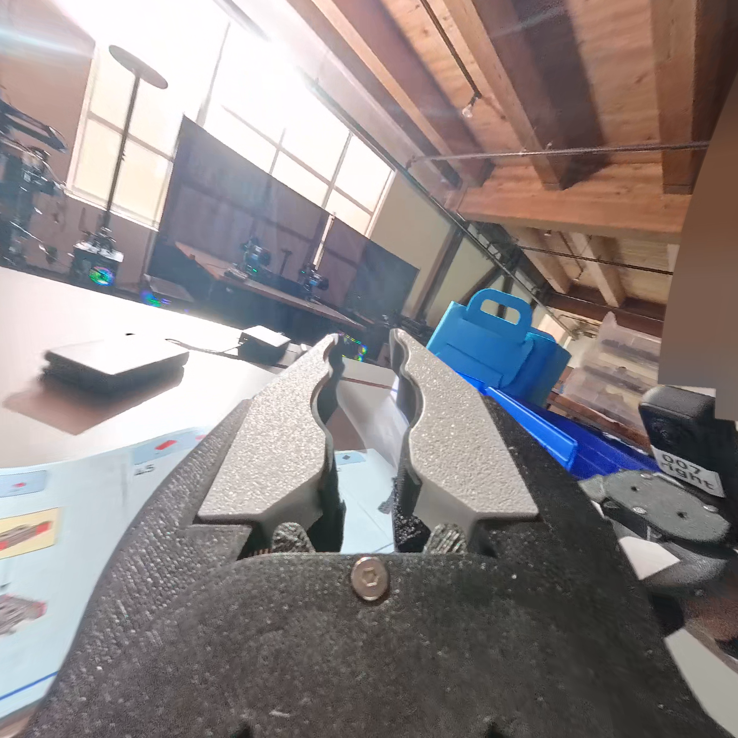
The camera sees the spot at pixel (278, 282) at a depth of 2.556 metres.
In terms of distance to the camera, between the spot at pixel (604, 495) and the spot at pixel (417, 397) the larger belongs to the spot at pixel (604, 495).
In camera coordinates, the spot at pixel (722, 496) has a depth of 0.213 metres.
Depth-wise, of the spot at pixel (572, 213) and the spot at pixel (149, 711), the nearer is the spot at pixel (149, 711).
